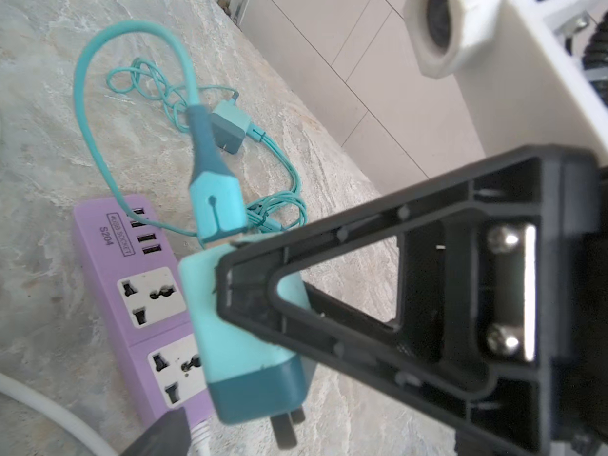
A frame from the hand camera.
After a 90-degree clockwise rotation of the image, is the small teal plug located at (231, 127) positioned below or above the purple power strip located at (107, 271)?
=> below
If every pixel's x is replaced by the image width minus x, which side of the purple power strip located at (107, 271) does the small teal plug located at (231, 127) land on, left or right?
=> left
Taking the top-left corner as the origin, which would have the minimum y pixel coordinate, the small teal plug located at (231, 127) or the purple power strip located at (107, 271)?
=> the small teal plug
